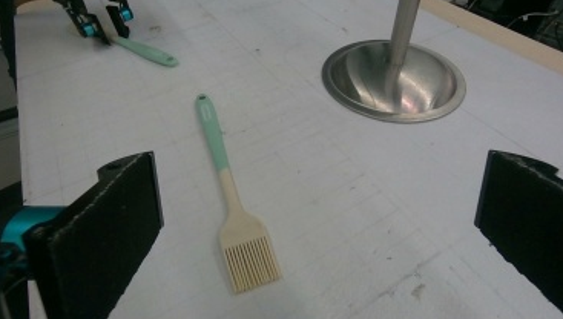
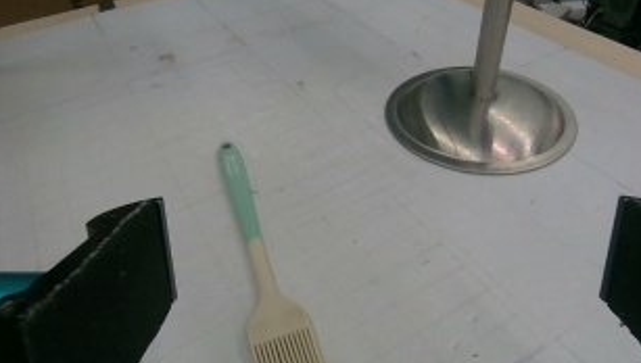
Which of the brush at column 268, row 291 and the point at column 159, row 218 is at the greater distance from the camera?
The brush at column 268, row 291.
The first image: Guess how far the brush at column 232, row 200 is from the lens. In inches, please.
Looks like 9.8 inches.
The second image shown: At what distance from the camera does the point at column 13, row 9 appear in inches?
Close to 66.2 inches.
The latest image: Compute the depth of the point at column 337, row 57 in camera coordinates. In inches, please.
Somewhere near 17.7 inches.
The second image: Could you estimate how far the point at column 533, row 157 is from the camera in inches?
I'd say 12.3 inches.
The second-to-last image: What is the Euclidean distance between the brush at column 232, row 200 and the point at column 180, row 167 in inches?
2.4 inches or so.
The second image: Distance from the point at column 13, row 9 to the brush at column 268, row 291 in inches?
My estimate is 75.3 inches.
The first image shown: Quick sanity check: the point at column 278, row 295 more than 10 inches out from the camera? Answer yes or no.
No.
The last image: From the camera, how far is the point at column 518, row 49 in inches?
17.3 inches from the camera.
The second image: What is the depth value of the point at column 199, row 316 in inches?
About 9.6 inches.
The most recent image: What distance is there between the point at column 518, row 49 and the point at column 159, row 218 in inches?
Looks like 17.3 inches.
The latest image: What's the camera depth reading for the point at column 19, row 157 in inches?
It's roughly 14.4 inches from the lens.
